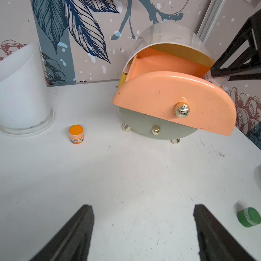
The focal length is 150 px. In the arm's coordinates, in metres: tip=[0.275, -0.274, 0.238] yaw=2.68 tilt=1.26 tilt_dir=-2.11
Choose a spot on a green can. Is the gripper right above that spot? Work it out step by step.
Green can: at (249, 217)
Where the gripper would land: (111, 255)
Error right in the image ≈ 0.292 m
Error up in the image ≈ 0.067 m
Image right, in the arm's axes = (cos(yaw), sin(yaw)) = (cos(2.68), sin(2.68)) = (-0.895, 0.445)
Image up, in the arm's axes = (-sin(yaw), cos(yaw)) = (-0.445, -0.895)
Move = error right × image right + error up × image up = 0.292 × (-0.895, 0.445) + 0.067 × (-0.445, -0.895) = (-0.291, 0.070) m
New position = tip + move = (0.275, -0.274) + (-0.291, 0.070) = (-0.016, -0.204) m
Distance to move = √((-0.291)² + 0.070²) = 0.299 m
Lined up (within 0.02 m)? 0.299 ≥ 0.02, so no
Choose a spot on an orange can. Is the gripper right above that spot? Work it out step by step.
Orange can: at (76, 133)
Where the gripper would land: (111, 255)
Error right in the image ≈ -0.120 m
Error up in the image ≈ 0.207 m
Image right, in the arm's axes = (cos(yaw), sin(yaw)) = (cos(2.68), sin(2.68)) = (-0.895, 0.445)
Image up, in the arm's axes = (-sin(yaw), cos(yaw)) = (-0.445, -0.895)
Move = error right × image right + error up × image up = -0.120 × (-0.895, 0.445) + 0.207 × (-0.445, -0.895) = (0.015, -0.239) m
New position = tip + move = (0.275, -0.274) + (0.015, -0.239) = (0.290, -0.513) m
Distance to move = √(0.015² + (-0.239)²) = 0.239 m
Lined up (within 0.02 m)? 0.239 ≥ 0.02, so no
